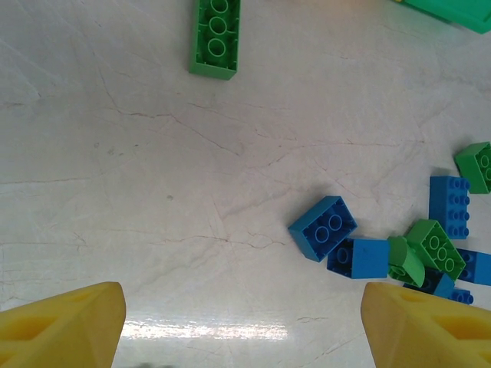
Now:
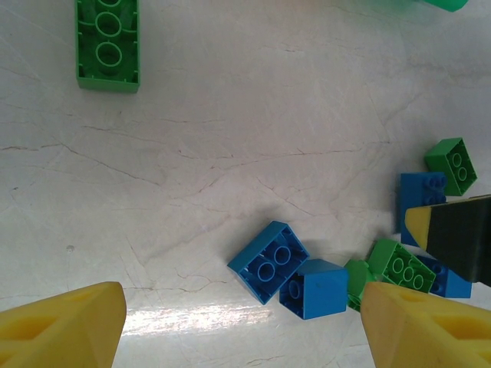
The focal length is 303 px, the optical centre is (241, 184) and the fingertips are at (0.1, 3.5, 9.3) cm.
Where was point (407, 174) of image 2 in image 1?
[439, 171]
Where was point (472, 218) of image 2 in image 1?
out of view
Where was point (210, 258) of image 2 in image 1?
[274, 222]
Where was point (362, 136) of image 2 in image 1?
[400, 134]
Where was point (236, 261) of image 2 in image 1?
[295, 225]
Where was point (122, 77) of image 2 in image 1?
[223, 65]
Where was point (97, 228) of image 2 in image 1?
[190, 185]
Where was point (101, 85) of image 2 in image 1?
[207, 71]
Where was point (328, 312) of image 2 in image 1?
[372, 276]
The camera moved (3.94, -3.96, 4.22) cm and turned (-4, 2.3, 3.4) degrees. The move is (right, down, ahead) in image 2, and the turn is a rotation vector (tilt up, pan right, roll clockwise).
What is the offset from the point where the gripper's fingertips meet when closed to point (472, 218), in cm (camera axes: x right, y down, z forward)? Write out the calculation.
Match in image 1: out of view, so can't triangulate
Depth by eye ~ 20.1 cm
Right of the camera ~ 15.6 cm
Down from the camera ~ 2.2 cm
From the fingertips = (right, down, depth) - fingertips = (15.6, 2.2, 20.1) - (0.1, 3.5, 9.3) = (15.5, -1.3, 10.8) cm
Would closing now pinch that exact spot? no
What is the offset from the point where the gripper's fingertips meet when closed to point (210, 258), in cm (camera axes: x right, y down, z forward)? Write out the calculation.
Match in image 1: (274, 222)
Lens distortion: small
With the camera's turn undone = (274, 222) rotated by (4, -2.3, -3.4) degrees = (263, 199)
Parallax in y = 199 - 258 = -59 px
Pixels from centre = 199 - 184 = 15 px
Depth = (focal length * move down - pixels from centre * move ahead) / parallax = (303 * (-3.96) - 15 * 4.22) / (-59) = (-1199.88 - 63.3) / (-59) = -1263.18 / (-59) = 21.4 cm
Right of the camera = (x - centre x) * depth / focal length = (210 - 241) * 21.4 / 303 = -2.2 cm
Down from the camera = (y - centre y) * depth / focal length = (258 - 184) * 21.4 / 303 = 5.2 cm
From the fingertips = (right, down, depth) - fingertips = (-2.2, 5.2, 21.4) - (0.1, 3.5, 9.3) = (-2.3, 1.7, 12.1) cm
Would closing now pinch that exact spot? no
